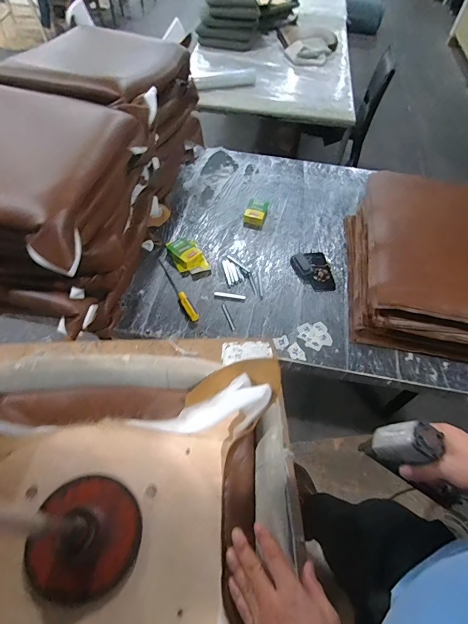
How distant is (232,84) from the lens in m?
2.377

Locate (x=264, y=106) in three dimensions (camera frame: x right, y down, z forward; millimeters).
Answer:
(200, -1360, 2319)

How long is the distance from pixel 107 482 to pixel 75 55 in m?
1.447

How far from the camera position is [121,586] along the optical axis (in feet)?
1.425

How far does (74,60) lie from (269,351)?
131.2 cm

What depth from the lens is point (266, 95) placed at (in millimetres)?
2361

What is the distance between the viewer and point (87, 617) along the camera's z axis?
412 millimetres

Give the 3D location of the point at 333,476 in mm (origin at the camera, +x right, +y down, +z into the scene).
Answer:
(372, 619, 1297)

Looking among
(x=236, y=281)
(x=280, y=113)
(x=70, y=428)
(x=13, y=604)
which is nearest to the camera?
(x=13, y=604)

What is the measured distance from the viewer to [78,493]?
47.3 centimetres

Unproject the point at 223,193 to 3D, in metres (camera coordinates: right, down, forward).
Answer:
(-0.043, -0.503, 1.476)

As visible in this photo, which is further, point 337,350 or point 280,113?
point 280,113

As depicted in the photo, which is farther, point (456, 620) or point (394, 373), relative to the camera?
point (394, 373)

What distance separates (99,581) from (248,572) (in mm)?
189

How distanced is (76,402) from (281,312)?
0.715 m

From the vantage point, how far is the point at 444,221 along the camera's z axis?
1.068 m

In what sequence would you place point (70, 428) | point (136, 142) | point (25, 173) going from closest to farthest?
point (70, 428)
point (136, 142)
point (25, 173)

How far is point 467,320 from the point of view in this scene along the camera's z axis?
0.891 m

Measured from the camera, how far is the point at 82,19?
1.188 meters

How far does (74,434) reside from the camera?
0.532m

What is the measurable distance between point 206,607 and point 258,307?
0.808 m

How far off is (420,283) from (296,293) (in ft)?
1.201

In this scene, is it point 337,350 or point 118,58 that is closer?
point 337,350
